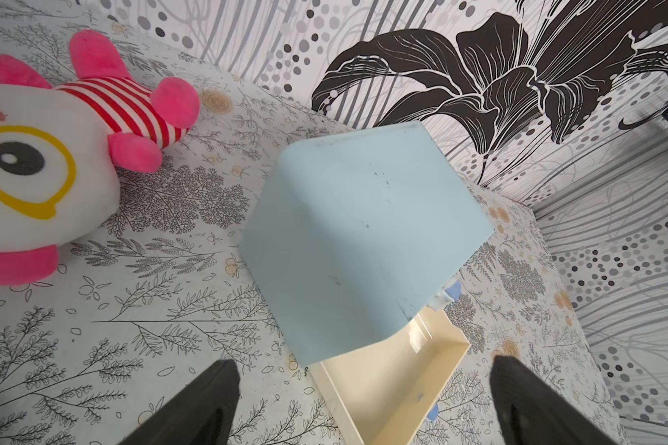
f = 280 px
With depth held fixed, what translation aligns the gripper with the pink striped plush toy seen at (46, 139) (cm)? Positive means right and down.
Answer:
(-21.4, -4.5)
